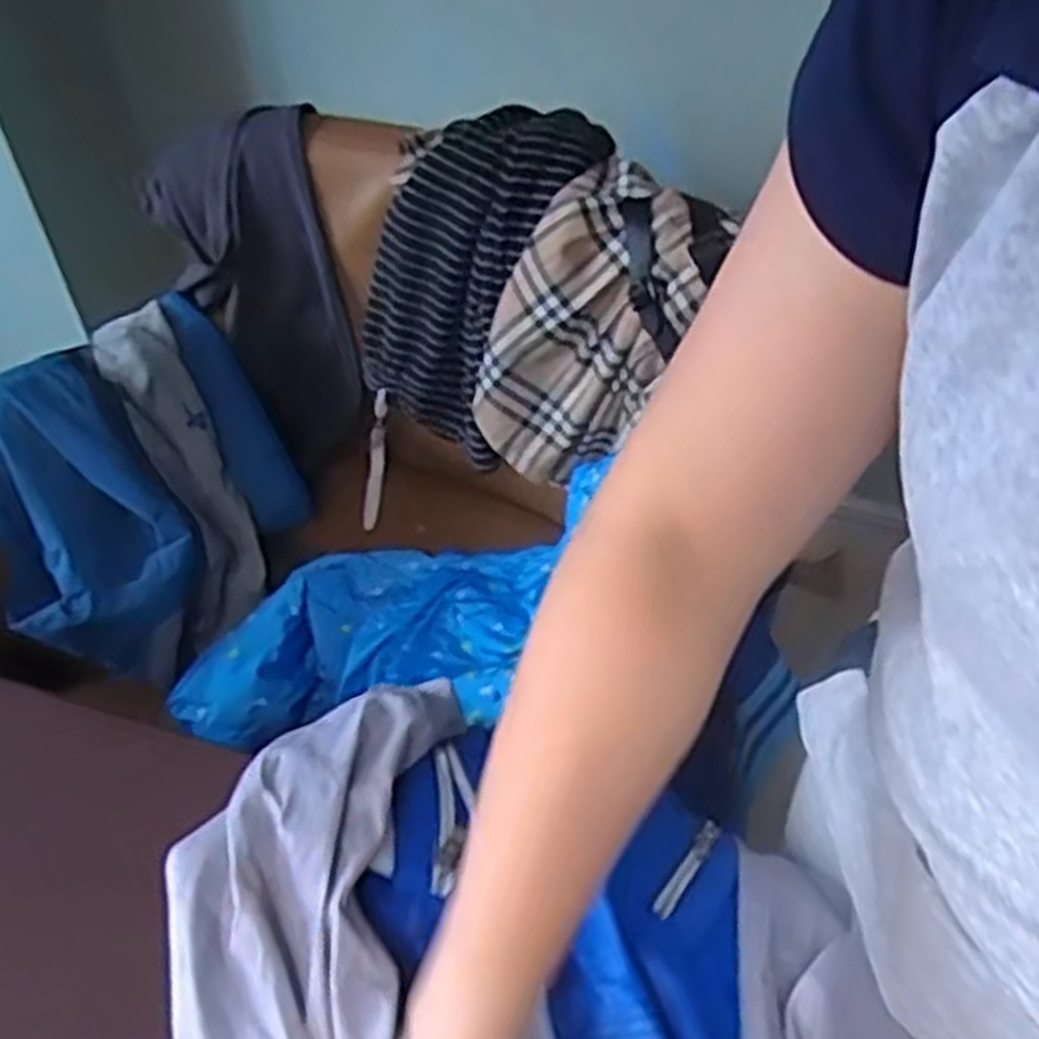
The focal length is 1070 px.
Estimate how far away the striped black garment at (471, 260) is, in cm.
98.4
